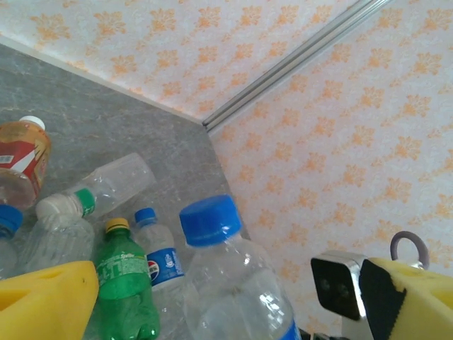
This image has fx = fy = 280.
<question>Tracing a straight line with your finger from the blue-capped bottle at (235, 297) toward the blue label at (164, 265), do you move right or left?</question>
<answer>left</answer>
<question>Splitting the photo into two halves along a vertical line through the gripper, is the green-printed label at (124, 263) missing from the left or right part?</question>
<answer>right</answer>
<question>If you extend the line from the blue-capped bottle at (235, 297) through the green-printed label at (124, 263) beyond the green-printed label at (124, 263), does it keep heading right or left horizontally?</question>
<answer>left</answer>
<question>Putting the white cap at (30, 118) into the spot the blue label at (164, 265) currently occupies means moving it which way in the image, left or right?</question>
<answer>right</answer>
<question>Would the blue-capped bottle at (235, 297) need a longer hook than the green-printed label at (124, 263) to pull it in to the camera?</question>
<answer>no</answer>
